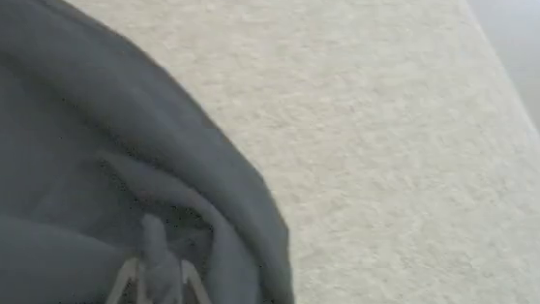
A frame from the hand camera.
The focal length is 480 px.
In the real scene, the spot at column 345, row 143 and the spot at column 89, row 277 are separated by 117 mm, point to point.
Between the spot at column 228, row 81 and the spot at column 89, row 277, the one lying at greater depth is the spot at column 228, row 81.
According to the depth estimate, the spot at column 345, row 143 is 207 mm from the camera.
